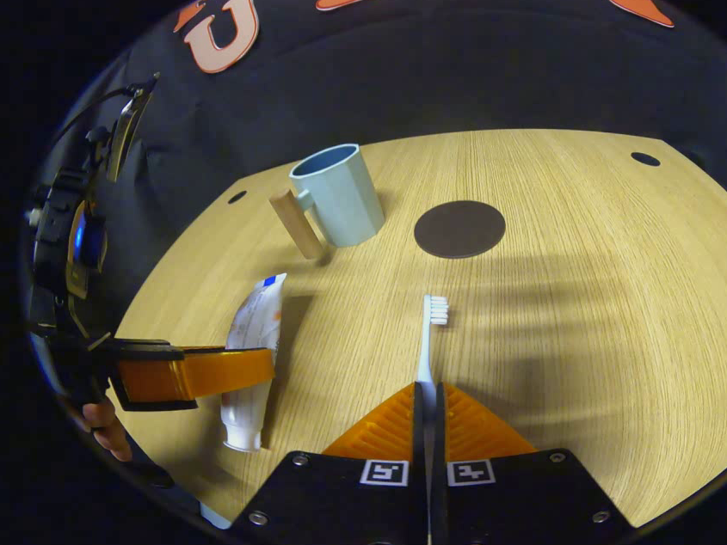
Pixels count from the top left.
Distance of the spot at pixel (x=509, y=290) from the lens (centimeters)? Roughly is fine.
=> Estimated at 18 centimeters.
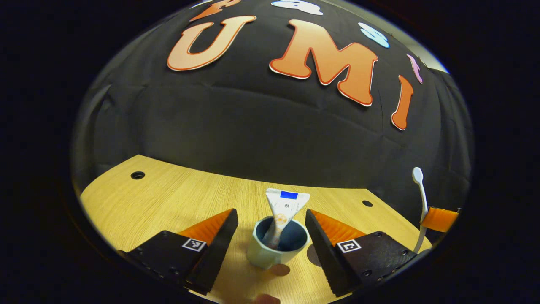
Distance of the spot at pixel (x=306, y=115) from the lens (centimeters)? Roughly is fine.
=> Estimated at 38 centimeters.
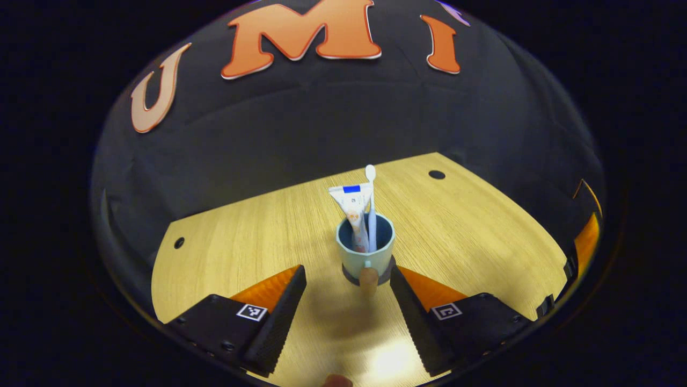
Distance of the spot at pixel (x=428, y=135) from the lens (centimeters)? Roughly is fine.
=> Estimated at 45 centimeters.
